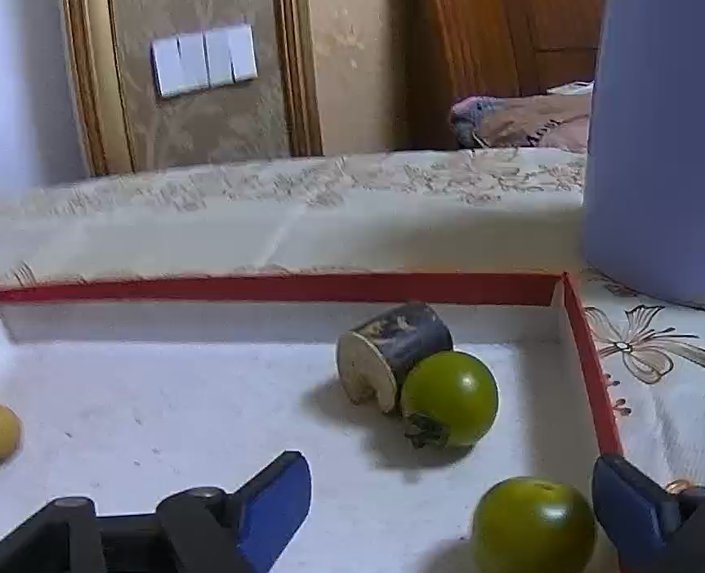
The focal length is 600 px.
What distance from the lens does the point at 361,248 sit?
38.7 cm

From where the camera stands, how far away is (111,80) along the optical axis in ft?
2.815

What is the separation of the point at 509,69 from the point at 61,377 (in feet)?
3.654

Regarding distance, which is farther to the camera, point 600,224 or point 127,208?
point 127,208

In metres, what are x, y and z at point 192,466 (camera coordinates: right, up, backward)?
(-0.062, -0.067, -0.219)

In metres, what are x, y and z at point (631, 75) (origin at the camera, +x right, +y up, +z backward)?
(0.139, 0.111, -0.276)

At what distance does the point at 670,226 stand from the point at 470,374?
15.5cm

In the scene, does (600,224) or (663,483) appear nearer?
(663,483)

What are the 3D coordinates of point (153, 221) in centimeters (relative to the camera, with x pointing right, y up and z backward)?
(-16.5, 5.4, -48.5)

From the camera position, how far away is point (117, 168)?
906 mm

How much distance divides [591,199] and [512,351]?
5.05 inches

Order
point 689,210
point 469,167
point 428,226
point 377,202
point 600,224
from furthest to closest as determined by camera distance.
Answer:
point 469,167
point 377,202
point 428,226
point 600,224
point 689,210

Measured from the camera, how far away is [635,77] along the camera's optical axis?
27.2 centimetres

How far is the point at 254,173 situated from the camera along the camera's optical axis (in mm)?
572

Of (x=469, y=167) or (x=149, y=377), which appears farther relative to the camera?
(x=469, y=167)

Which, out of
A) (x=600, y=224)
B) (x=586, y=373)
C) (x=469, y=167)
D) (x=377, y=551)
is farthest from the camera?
(x=469, y=167)

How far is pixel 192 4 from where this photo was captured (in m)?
0.894

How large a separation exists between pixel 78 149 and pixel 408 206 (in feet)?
2.460

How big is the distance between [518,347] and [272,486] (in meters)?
0.169

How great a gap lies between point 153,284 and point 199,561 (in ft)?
0.779

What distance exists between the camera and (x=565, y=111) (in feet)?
3.371

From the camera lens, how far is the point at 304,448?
0.220 metres

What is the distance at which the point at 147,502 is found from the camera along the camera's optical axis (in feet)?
0.670
